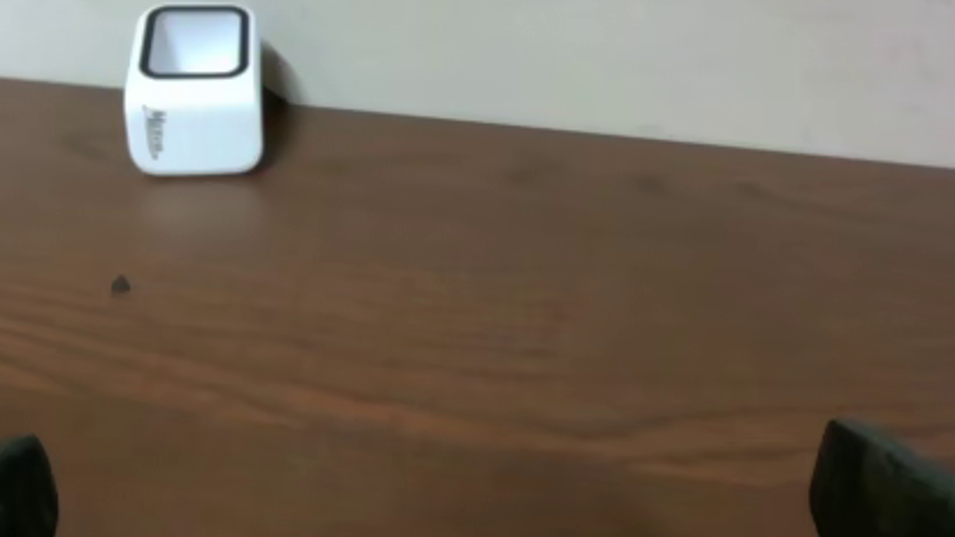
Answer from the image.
Give the depth of the scanner relative to the camera. (in meters) Use a full sentence.
In this image, the depth of the scanner is roughly 0.473 m.
Relative to the TCP, is the scanner off to the right?
nope
